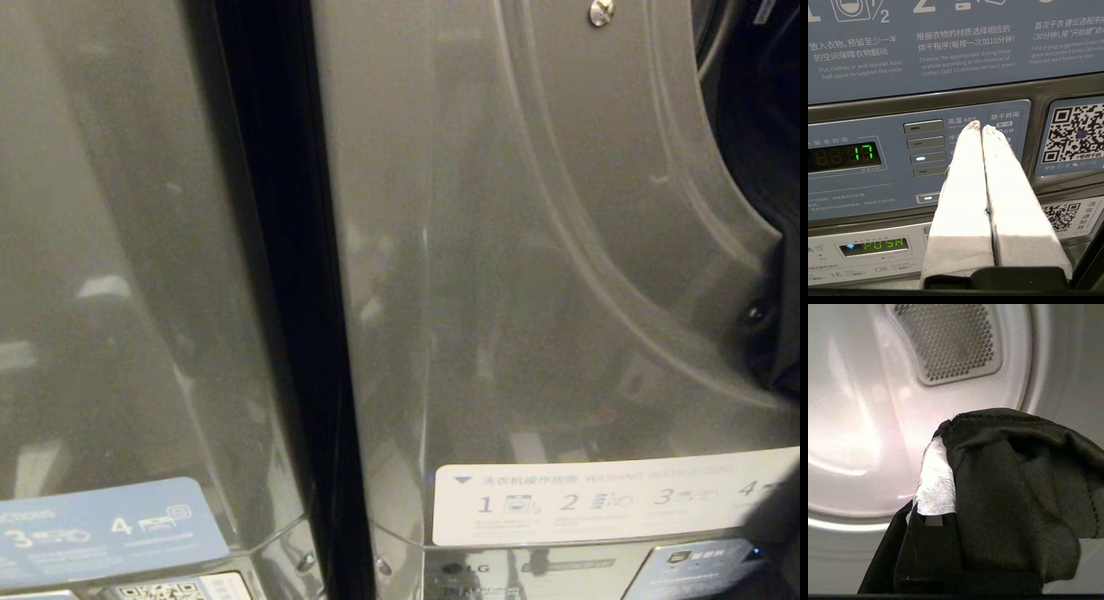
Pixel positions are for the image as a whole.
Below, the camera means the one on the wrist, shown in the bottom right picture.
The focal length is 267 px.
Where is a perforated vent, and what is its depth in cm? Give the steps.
Pixel: (949, 341)
Edges: (910, 345), (1000, 330)
Apparent size = sqrt((1000 - 910)**2 + (345 - 330)**2) = 91 px
Physical size ~ 17.2 cm
Distance from the camera = focal length * physical size / apparent size = 267 * 17.2 / 91 = 50.5 cm
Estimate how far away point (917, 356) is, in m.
0.511
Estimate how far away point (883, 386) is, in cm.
52.7
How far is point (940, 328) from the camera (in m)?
0.491
